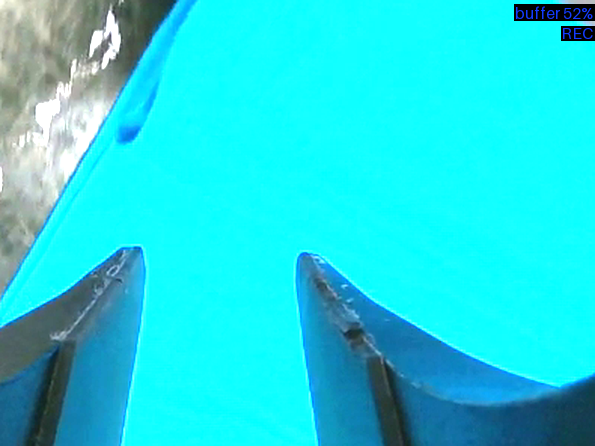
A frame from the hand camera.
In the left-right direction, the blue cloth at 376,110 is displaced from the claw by 55 millimeters to the right.
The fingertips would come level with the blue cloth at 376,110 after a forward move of 76 millimeters.
